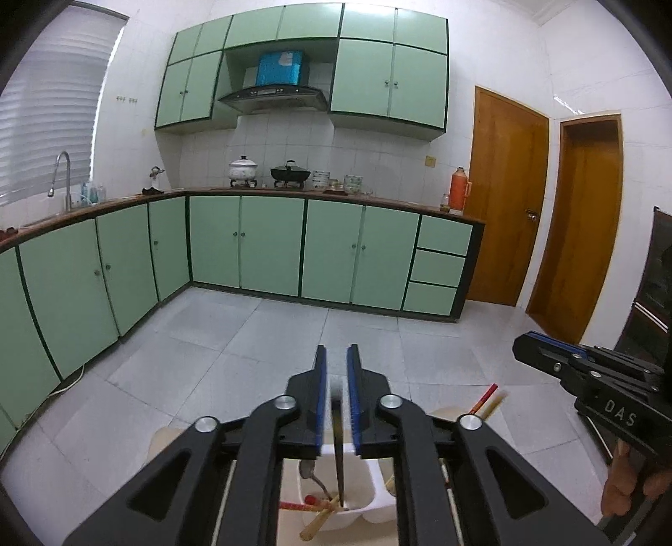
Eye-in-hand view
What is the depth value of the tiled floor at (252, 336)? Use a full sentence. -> The tiled floor at (252, 336) appears at a camera distance of 1.42 m.
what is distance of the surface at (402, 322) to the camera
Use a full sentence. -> The distance between the lens and the surface at (402, 322) is 1.75 m.
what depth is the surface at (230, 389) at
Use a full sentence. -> The estimated depth of the surface at (230, 389) from the camera is 1.02 m.
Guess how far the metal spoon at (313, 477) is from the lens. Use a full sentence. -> The camera depth at the metal spoon at (313, 477) is 0.20 m.
